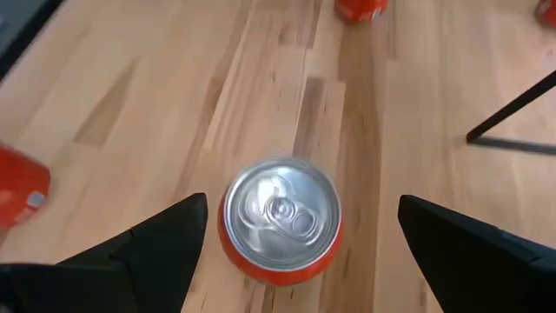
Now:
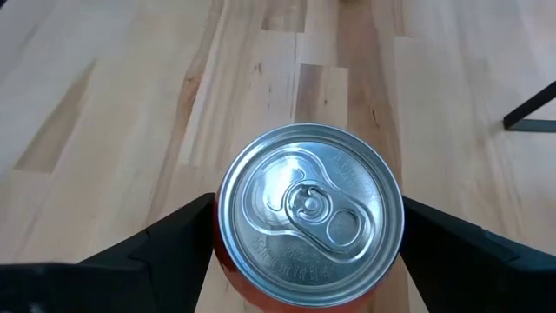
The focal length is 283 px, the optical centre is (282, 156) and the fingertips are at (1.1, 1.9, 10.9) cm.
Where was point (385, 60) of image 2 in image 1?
[377, 79]
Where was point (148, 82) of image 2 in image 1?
[181, 79]
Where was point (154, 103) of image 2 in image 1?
[185, 98]
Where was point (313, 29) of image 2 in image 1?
[320, 47]
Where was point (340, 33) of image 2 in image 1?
[342, 53]
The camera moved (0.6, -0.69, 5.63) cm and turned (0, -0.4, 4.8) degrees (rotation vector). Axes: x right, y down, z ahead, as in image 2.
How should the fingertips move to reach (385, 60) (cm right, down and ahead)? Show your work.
Match in image 1: (377, 79)
Lens distortion: small
With the camera's turn undone = (377, 79) rotated by (0, 0.4, -4.8) degrees = (372, 71)
Shift in x = 372 - 385 = -13 px
Pixels from centre = 372 - 282 = 90 px
Depth = (focal length * move right - pixels from centre * move ahead) / shift = (283 * 0.6 - 90 * 5.63) / (-13) = (169.8 - 506.7) / (-13) = -336.9 / (-13) = 25.9 cm
Right of the camera = (x - centre x) * depth / focal length = (385 - 282) * 25.9 / 283 = 9.4 cm
Down from the camera = (y - centre y) * depth / focal length = (60 - 156) * 25.9 / 283 = -8.8 cm
From the fingertips = (right, down, depth) - fingertips = (9.4, -8.8, 25.9) - (1.1, 1.9, 10.9) = (8.3, -10.7, 15.0) cm
Between the fingers? no
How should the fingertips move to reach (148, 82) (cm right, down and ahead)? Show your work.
Match in image 1: (181, 79)
Lens distortion: small
With the camera's turn undone = (181, 79) rotated by (0, 0.4, -4.8) degrees = (177, 88)
Shift in x = 177 - 148 = 29 px
Pixels from centre = 177 - 282 = -105 px
Depth = (focal length * move right - pixels from centre * move ahead) / shift = (283 * 0.6 - (-105) * 5.63) / 29 = (169.8 - (-591.15)) / 29 = 760.95 / 29 = 26.2 cm
Right of the camera ≈ -12.6 cm
Down from the camera ≈ -6.9 cm
From the fingertips = (right, down, depth) - fingertips = (-12.6, -6.9, 26.2) - (1.1, 1.9, 10.9) = (-13.7, -8.8, 15.3) cm
Between the fingers? no
